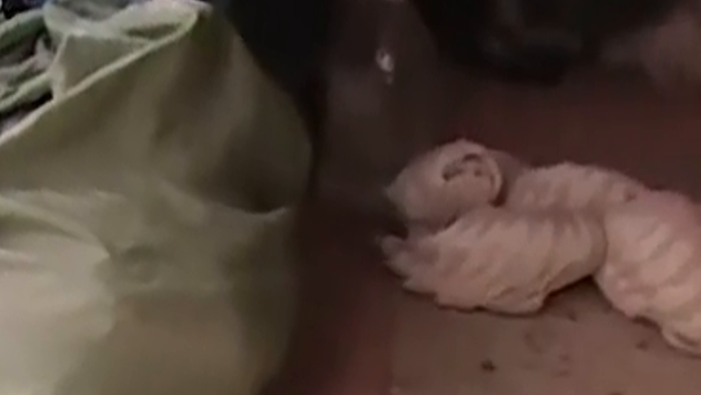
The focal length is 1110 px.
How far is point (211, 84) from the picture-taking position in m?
1.22

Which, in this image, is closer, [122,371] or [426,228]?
[122,371]

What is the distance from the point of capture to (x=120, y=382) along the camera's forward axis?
1.16m

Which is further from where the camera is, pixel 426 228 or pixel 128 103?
pixel 426 228

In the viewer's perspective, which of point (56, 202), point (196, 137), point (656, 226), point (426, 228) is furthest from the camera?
point (426, 228)

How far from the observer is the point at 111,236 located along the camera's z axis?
113.1cm

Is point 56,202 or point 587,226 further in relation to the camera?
point 587,226

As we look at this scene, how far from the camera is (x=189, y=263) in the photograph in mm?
1151

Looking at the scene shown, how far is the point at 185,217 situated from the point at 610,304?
86.1 centimetres

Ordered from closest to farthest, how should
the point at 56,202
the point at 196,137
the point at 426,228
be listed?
1. the point at 56,202
2. the point at 196,137
3. the point at 426,228

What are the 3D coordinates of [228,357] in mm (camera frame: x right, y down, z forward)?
(-134, 177, 1210)

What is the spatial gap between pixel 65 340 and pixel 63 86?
276mm

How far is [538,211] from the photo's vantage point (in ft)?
6.11

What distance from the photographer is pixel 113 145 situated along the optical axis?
1.23 meters

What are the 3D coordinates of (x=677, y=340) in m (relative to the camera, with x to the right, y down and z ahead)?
(0.504, 0.221, 1.702)

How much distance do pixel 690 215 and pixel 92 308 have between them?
1002 millimetres

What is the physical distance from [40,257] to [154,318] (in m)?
0.13

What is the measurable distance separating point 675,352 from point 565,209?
0.29m

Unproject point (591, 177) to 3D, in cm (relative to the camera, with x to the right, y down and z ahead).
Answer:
(39.7, -3.2, 183.3)

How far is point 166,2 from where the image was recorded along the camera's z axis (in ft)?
4.18

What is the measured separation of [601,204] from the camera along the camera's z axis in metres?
1.82

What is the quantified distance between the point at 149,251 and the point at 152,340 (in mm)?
97

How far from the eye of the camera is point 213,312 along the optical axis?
1171 mm
